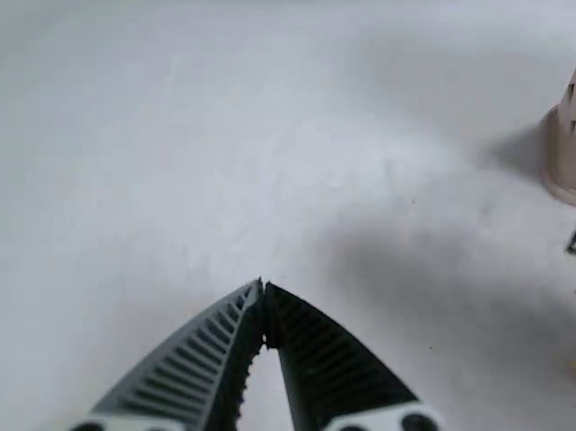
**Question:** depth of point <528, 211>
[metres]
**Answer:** It's about 0.19 metres away.

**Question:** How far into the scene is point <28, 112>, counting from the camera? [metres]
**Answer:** Roughly 0.27 metres.

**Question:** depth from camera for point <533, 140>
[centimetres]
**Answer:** The camera is 21 centimetres from point <533, 140>.

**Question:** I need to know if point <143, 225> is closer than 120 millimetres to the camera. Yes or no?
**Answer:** no

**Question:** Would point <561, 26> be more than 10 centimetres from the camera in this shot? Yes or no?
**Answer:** yes

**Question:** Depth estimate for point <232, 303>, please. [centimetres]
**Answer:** Looks like 11 centimetres.

